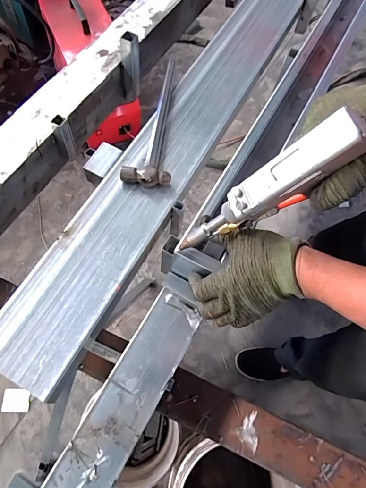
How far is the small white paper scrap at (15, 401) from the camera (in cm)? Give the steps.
Opposite edges: (1, 401), (30, 401)
True size parallel to the image plane ≈ 9.5 cm
Size in the image = 30 − 1 = 29 px
Focal length ≈ 330 px
Distance = focal length × true size / size in the image = 330 × 9.5 / 29 = 108.1 cm
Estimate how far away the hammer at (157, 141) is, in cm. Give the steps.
Opposite edges: (169, 59), (164, 185)
True size parallel to the image plane ≈ 26.4 cm
Size in the image = √((169 − 164)² + (185 − 59)²) = 126 px
Distance = focal length × true size / size in the image = 330 × 26.4 / 126 = 69.1 cm
